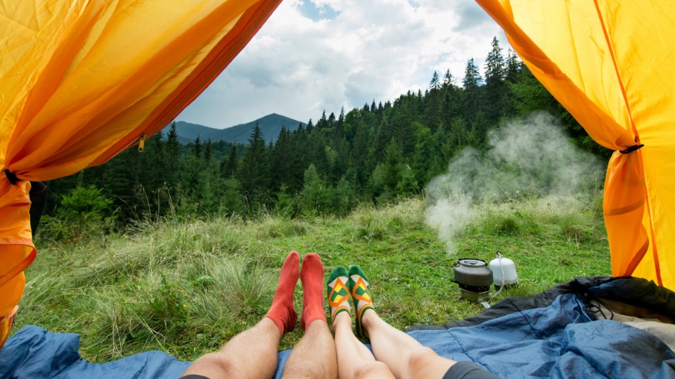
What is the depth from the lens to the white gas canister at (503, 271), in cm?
225.8
